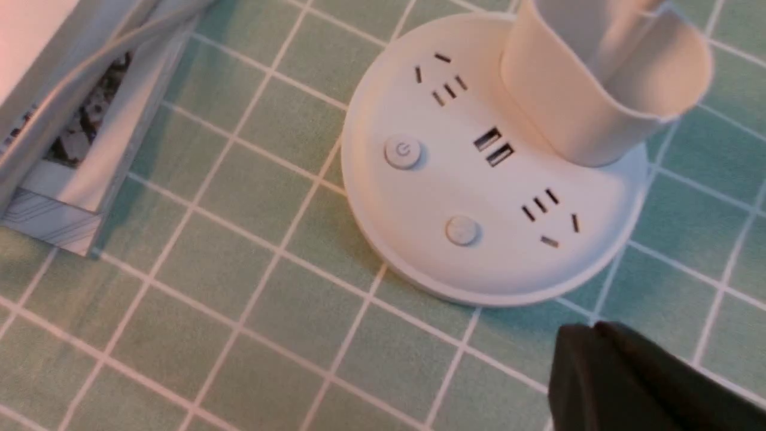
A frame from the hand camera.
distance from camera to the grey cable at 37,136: 24 cm
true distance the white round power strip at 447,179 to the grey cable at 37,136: 18 cm
